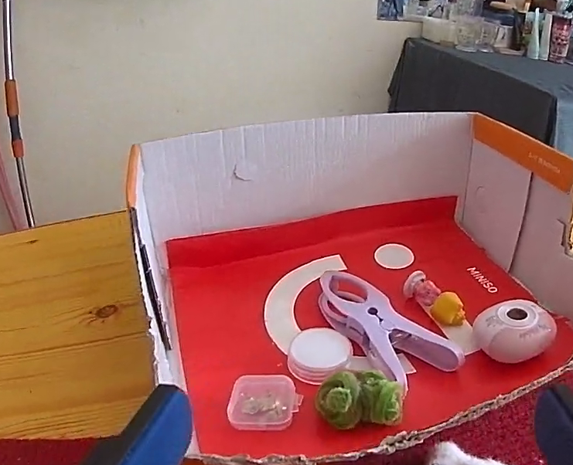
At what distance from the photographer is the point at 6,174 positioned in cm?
123.7

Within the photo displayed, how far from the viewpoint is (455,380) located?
25.9 centimetres

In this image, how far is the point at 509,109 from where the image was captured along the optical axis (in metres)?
0.923

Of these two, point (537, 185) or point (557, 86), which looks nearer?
point (537, 185)

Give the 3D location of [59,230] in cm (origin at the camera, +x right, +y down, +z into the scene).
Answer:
(-23.8, -0.5, 45.6)

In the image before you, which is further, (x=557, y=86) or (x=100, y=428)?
(x=557, y=86)

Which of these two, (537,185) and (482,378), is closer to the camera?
(482,378)

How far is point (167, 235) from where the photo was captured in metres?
0.356

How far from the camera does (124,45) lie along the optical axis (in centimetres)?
117.7

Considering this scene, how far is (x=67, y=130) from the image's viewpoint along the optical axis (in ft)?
4.094

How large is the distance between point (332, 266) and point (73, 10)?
1.139 meters

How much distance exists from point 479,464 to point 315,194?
0.242m

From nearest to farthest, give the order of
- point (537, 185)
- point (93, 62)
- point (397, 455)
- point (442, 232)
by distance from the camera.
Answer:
1. point (397, 455)
2. point (537, 185)
3. point (442, 232)
4. point (93, 62)

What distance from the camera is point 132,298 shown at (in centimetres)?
35.5

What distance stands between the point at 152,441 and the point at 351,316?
0.212 meters

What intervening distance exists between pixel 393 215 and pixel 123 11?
1.079 meters

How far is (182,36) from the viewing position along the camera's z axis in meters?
1.209

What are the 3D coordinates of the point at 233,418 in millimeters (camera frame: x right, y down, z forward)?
(-29, 94, 229)

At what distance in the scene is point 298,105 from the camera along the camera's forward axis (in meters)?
1.393

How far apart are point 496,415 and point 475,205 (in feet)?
0.694

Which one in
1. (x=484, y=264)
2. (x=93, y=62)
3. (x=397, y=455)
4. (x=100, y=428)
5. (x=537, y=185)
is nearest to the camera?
(x=397, y=455)

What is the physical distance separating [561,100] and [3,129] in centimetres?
140.4

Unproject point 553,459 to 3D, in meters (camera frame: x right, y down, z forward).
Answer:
(0.058, 0.051, 0.084)
